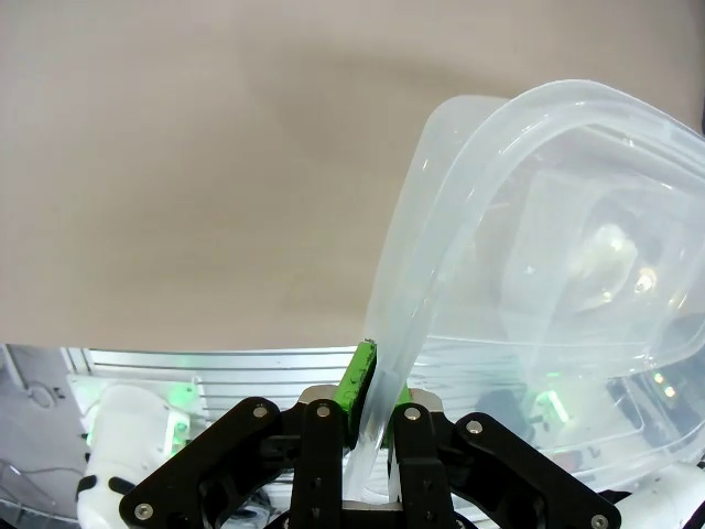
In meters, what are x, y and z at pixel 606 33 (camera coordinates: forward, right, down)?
(0.275, 0.241, -0.224)

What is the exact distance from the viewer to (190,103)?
0.875 ft

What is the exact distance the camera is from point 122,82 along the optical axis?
0.248m

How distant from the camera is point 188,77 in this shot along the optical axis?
25.7 centimetres

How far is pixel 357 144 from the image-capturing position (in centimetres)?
30.4

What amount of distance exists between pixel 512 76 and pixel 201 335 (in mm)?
370

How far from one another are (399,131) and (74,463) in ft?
8.150

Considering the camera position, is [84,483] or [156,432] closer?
[84,483]

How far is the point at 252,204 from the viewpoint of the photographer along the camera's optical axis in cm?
31.4

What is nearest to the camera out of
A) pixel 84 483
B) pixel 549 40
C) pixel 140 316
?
pixel 549 40

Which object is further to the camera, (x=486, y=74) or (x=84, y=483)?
(x=84, y=483)

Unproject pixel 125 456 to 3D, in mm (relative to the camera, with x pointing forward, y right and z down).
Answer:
(460, -323, 265)

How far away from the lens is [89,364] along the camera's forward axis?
1.773 ft

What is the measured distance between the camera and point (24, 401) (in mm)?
1460

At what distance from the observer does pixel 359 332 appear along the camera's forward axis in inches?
15.44

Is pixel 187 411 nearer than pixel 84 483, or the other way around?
pixel 84 483

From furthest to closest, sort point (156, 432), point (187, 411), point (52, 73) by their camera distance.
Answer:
point (187, 411), point (156, 432), point (52, 73)

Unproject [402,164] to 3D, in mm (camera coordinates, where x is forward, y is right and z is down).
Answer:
(317, 41, -86)

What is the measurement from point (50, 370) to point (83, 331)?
1.567 m

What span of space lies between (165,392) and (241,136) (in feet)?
1.535

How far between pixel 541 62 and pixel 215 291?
0.355 m

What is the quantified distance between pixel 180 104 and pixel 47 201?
154 millimetres

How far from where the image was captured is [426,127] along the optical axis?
304 millimetres
